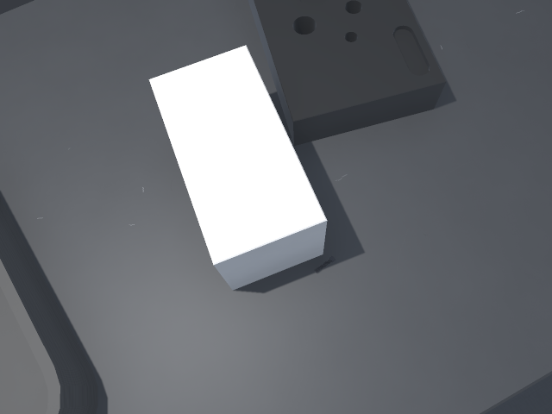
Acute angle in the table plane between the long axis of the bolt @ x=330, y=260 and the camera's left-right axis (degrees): 35 degrees
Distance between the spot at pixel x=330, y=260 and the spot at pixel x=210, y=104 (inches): 6 inches
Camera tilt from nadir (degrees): 22 degrees
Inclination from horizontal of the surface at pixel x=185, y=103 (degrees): 0 degrees
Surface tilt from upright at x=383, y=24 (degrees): 90 degrees
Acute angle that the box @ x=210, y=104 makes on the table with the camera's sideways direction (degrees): 69 degrees
